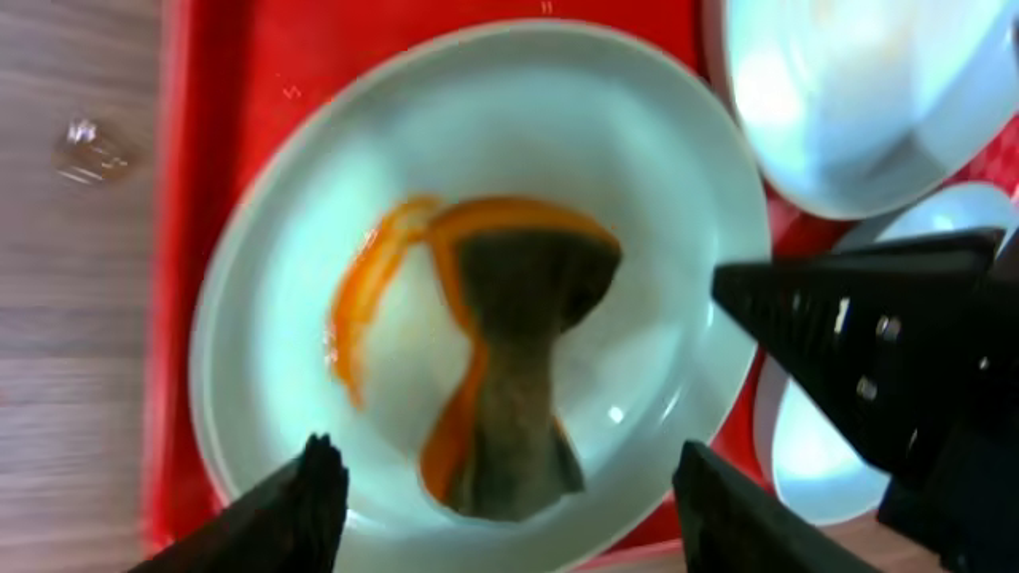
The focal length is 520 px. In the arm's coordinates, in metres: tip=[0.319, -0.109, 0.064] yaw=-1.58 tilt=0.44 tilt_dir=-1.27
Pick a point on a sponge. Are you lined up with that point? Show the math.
Sponge: pixel (518, 366)
Going straight down, the gripper lands at: (409, 325)
Gap right in the picture ~ 0.027 m
Gap up in the picture ~ -0.009 m
Picture right, in the arm's axes = (cos(yaw), sin(yaw)) = (cos(-1.58), sin(-1.58)) = (-0.009, -1.000)
Picture up, in the arm's axes = (-sin(yaw), cos(yaw)) = (1.000, -0.009)
Move = gap right * picture right + gap up * picture up = 0.027 * (-0.009, -1.000) + (-0.009) * (1.000, -0.009) = (-0.009, -0.027) m
Target = tip + move = (0.319, -0.109) + (-0.009, -0.027) = (0.310, -0.136) m
Distance to move = sqrt((-0.009)**2 + (-0.027)**2) = 0.028 m
Lined up (within 0.02 m)? 0.028 >= 0.02, so no
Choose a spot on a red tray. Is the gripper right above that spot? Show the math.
Red tray: pixel (209, 96)
Going straight down, the gripper lands at: (409, 325)
Gap right in the picture ~ -0.045 m
Gap up in the picture ~ 0.067 m
Picture right, in the arm's axes = (cos(yaw), sin(yaw)) = (cos(-1.58), sin(-1.58)) = (-0.009, -1.000)
Picture up, in the arm's axes = (-sin(yaw), cos(yaw)) = (1.000, -0.009)
Move = gap right * picture right + gap up * picture up = -0.045 * (-0.009, -1.000) + 0.067 * (1.000, -0.009) = (0.067, 0.044) m
Target = tip + move = (0.319, -0.109) + (0.067, 0.044) = (0.386, -0.065) m
Distance to move = sqrt(0.067**2 + 0.044**2) = 0.080 m
Lined up (within 0.02 m)? 0.080 >= 0.02, so no
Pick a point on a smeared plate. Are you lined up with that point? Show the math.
Smeared plate: pixel (669, 177)
Going straight down, the gripper lands at: (409, 325)
Gap right in the picture ~ 0.089 m
Gap up in the picture ~ 0.043 m
Picture right, in the arm's axes = (cos(yaw), sin(yaw)) = (cos(-1.58), sin(-1.58)) = (-0.009, -1.000)
Picture up, in the arm's axes = (-sin(yaw), cos(yaw)) = (1.000, -0.009)
Move = gap right * picture right + gap up * picture up = 0.089 * (-0.009, -1.000) + 0.043 * (1.000, -0.009) = (0.042, -0.089) m
Target = tip + move = (0.319, -0.109) + (0.042, -0.089) = (0.361, -0.198) m
Distance to move = sqrt(0.042**2 + (-0.089)**2) = 0.098 m
Lined up (within 0.02 m)? 0.098 >= 0.02, so no
